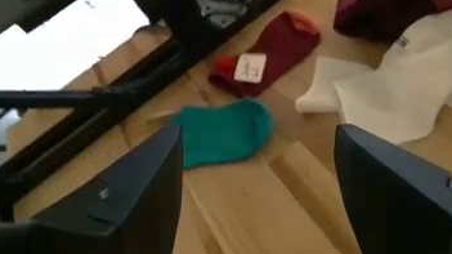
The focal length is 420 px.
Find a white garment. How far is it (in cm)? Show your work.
Pixel: (437, 70)
Opposite edges: (390, 47), (419, 137)
Span in pixels = √((419 - 390)² + (137 - 47)²) = 95 px
True span ≈ 9.4 cm
Depth = focal length × true span / span in pixels = 420 × 9.4 / 95 = 41.6 cm
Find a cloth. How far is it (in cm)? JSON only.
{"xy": [380, 8], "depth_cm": 45.4}
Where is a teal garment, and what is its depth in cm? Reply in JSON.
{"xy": [226, 132], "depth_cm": 50.9}
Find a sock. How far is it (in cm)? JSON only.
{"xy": [289, 38], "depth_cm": 57.0}
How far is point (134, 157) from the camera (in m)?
0.081
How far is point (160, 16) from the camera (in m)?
0.588
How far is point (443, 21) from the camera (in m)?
0.408
